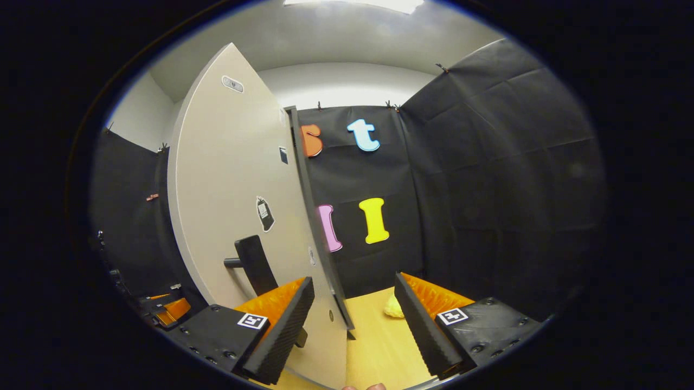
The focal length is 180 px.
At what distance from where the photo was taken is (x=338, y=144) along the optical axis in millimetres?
960

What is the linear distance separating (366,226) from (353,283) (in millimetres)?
426

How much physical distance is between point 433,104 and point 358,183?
2.188 ft

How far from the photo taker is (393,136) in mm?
1048

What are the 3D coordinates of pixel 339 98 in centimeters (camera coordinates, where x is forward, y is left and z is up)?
(109.4, 6.3, 85.0)

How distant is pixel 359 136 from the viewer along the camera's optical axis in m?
0.998

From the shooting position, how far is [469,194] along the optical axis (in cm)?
63.4

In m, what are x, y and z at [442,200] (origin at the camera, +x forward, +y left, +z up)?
(0.823, -0.501, -0.009)

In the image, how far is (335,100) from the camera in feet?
3.530

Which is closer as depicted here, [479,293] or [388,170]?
[479,293]

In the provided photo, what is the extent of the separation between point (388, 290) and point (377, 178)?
2.451ft

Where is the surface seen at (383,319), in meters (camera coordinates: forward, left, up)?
(0.567, -0.151, -0.588)

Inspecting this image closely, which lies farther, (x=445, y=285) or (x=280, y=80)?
(x=280, y=80)

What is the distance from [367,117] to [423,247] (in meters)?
1.043

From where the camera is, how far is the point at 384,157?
102.4 cm

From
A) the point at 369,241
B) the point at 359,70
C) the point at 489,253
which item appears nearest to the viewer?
the point at 489,253

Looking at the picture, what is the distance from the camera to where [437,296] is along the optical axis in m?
0.087

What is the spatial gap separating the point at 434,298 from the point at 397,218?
96.9cm

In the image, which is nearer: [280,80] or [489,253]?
[489,253]

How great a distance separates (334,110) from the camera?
989 millimetres

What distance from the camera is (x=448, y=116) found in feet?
2.072

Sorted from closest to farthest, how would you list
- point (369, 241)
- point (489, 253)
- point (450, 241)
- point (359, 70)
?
point (489, 253) < point (450, 241) < point (369, 241) < point (359, 70)

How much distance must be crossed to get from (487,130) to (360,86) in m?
1.214
